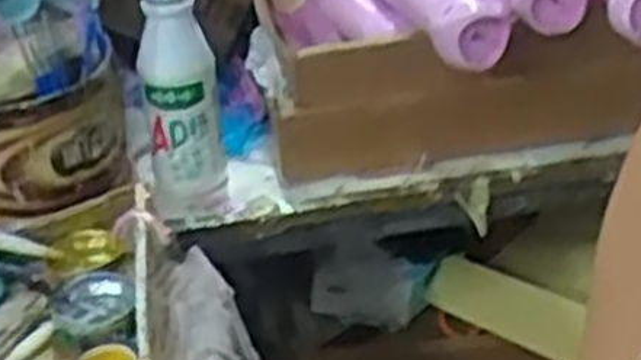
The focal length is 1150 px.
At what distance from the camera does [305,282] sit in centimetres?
105.8

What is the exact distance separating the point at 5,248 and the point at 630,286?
48.8cm

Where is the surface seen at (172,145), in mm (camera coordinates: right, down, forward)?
(-101, -23, 789)

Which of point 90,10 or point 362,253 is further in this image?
point 362,253

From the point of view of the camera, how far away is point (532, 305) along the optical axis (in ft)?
3.36

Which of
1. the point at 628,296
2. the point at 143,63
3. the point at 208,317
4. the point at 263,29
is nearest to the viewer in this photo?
the point at 628,296

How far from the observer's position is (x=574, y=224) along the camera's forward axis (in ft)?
3.50

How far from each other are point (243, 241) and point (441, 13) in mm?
207

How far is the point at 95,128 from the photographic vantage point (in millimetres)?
742

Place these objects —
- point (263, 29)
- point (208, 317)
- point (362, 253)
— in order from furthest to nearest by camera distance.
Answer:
point (362, 253)
point (263, 29)
point (208, 317)

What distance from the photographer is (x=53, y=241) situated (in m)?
0.73

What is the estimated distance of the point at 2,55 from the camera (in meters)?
0.70

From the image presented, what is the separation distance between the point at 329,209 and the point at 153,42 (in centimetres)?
16.5

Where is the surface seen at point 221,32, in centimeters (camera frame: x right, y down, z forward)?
(-8.1, -12.1, 94.7)

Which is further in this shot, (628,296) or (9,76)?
(9,76)

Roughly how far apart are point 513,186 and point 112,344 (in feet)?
1.02

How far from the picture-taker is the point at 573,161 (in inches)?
31.50

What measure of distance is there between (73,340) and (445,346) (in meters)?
0.43

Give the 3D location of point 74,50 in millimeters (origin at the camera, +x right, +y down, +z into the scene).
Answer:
(-156, -82, 734)

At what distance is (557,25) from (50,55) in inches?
12.92

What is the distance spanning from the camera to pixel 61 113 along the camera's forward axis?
71.4 centimetres

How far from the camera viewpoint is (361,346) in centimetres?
104.0

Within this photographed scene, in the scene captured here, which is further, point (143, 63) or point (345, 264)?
point (345, 264)
